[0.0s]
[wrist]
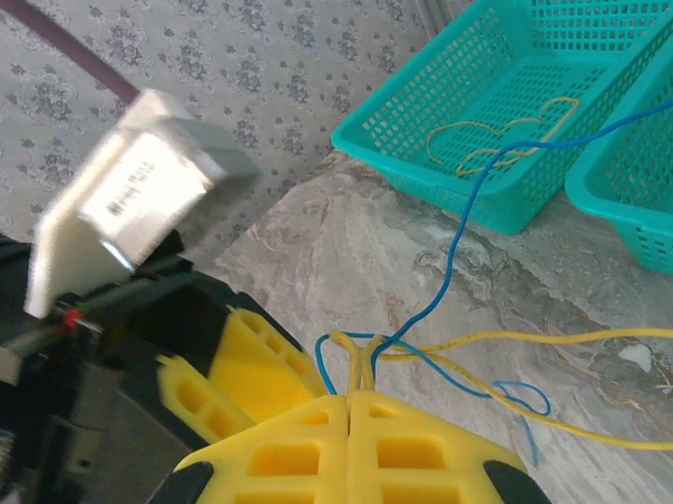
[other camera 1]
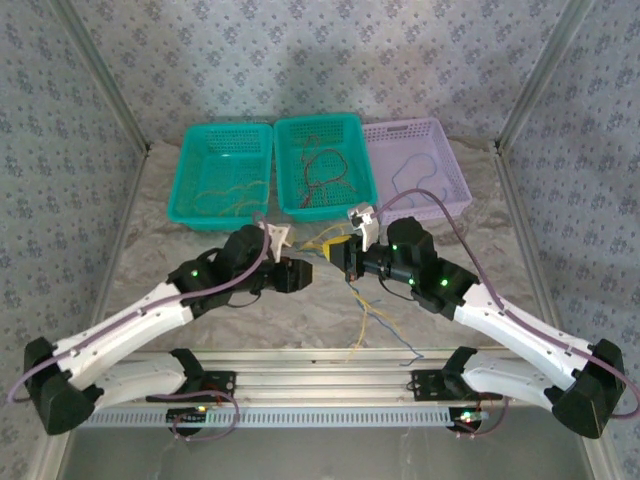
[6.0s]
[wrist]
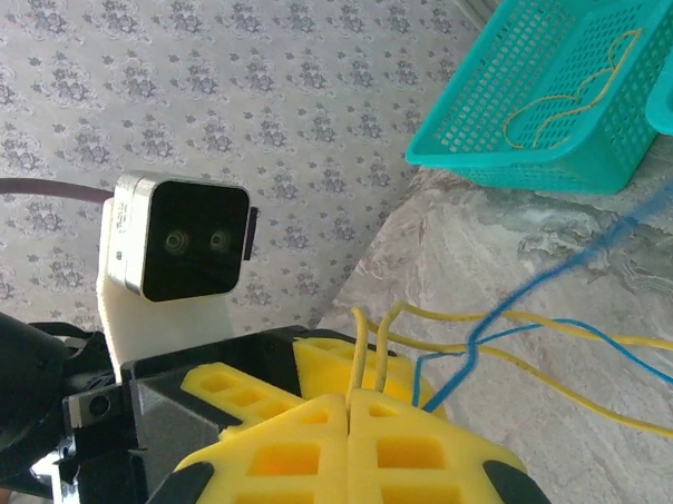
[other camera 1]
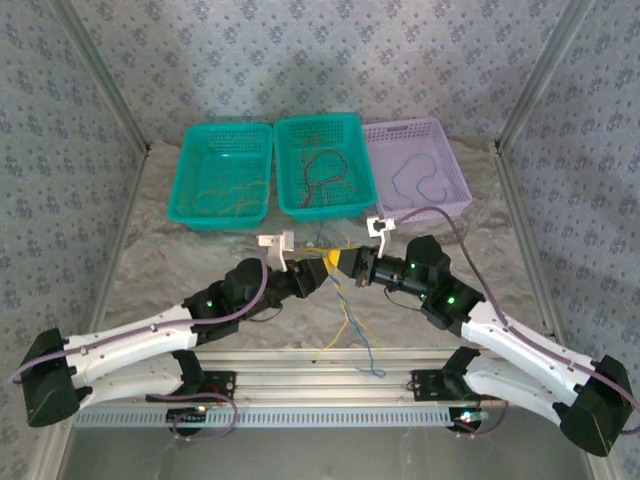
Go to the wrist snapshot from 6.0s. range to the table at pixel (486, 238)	504 mm
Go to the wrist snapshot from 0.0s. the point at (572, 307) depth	359 mm
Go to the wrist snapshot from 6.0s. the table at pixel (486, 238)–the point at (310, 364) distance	395 mm
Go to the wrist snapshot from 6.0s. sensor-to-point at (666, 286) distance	316 mm
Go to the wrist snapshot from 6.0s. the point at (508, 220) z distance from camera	489 mm
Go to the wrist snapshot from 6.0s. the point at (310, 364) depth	159 mm
